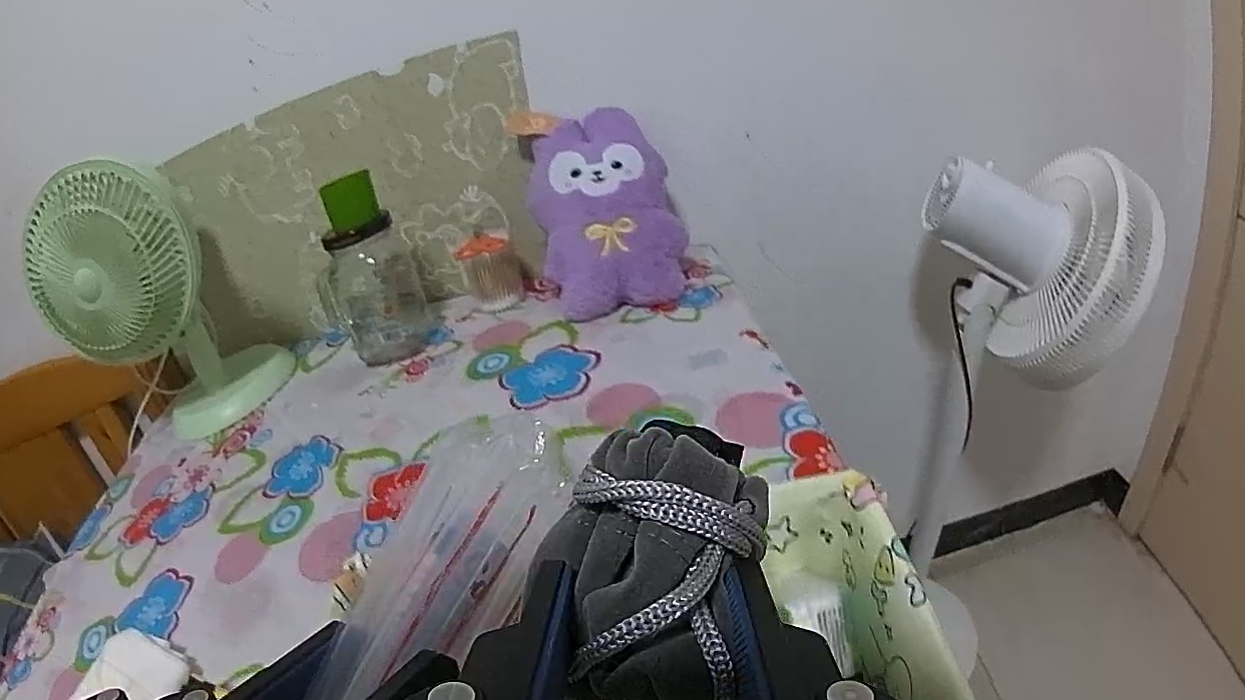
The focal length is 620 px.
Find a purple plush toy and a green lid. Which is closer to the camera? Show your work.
Purple plush toy: pixel (615, 241), depth ≈ 54.8 cm
Green lid: pixel (349, 196), depth ≈ 49.7 cm
Depths: 49.7 < 54.8
Closer to the camera: green lid
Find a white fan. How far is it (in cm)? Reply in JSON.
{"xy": [1067, 250], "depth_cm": 52.6}
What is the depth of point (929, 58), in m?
0.60
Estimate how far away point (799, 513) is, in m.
0.21
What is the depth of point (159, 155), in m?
0.53
